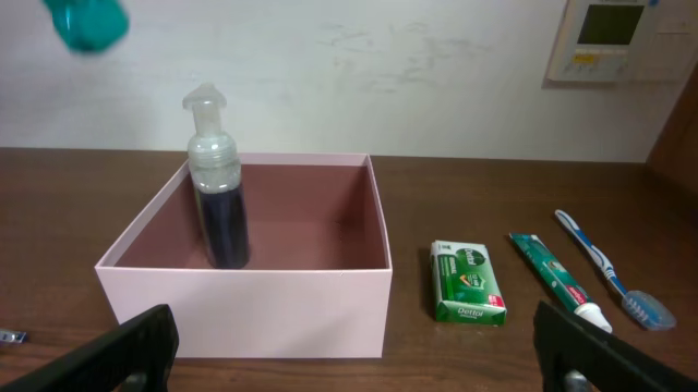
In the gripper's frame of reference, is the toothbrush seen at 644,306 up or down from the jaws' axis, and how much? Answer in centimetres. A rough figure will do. Down 15 cm.
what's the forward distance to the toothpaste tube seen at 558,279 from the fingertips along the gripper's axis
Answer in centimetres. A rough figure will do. 20 cm.
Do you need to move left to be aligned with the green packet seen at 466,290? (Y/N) N.
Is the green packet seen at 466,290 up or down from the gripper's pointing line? Down.
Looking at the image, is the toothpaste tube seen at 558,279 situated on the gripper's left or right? Right.
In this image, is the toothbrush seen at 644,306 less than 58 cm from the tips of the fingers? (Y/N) Y.
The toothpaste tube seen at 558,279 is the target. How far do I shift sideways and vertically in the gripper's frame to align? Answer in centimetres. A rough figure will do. Right 20 cm / down 14 cm.
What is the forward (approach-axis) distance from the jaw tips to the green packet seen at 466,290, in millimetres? 174 mm.
